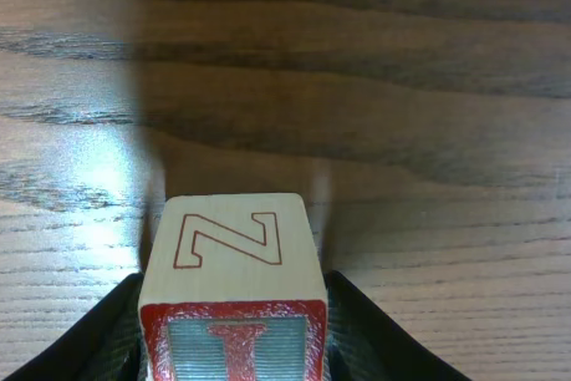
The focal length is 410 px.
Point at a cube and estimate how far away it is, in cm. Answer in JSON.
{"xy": [234, 293], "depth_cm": 6.7}
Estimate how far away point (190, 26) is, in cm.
7.3
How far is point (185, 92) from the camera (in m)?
0.08
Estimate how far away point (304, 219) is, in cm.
8.1
